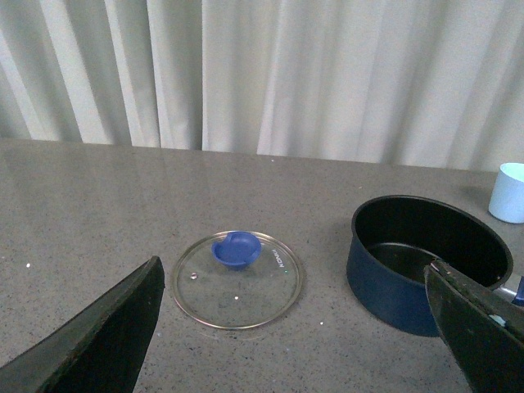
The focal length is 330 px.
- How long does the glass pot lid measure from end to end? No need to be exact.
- ~7 inches
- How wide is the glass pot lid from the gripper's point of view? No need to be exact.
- ~5 inches
